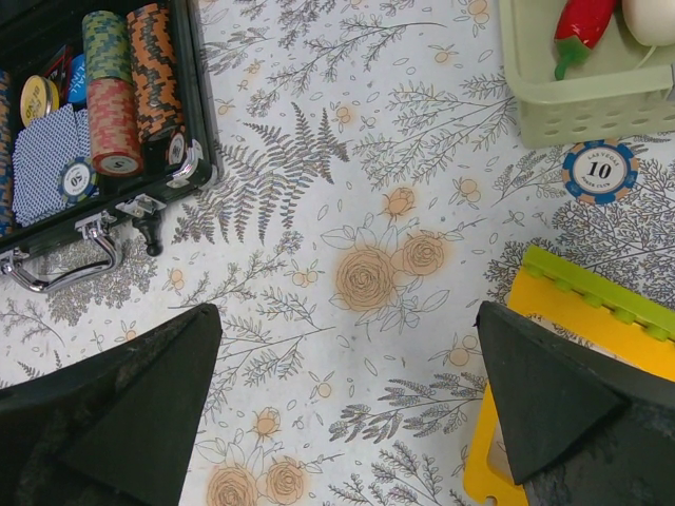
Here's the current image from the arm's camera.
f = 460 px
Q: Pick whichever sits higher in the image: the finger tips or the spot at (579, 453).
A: The finger tips
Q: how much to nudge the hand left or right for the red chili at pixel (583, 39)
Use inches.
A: 5.2 in right
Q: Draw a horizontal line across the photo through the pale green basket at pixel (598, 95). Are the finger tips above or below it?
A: Below
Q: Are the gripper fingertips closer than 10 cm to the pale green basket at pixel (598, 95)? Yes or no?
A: No
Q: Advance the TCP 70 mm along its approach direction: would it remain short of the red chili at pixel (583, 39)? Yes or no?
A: Yes
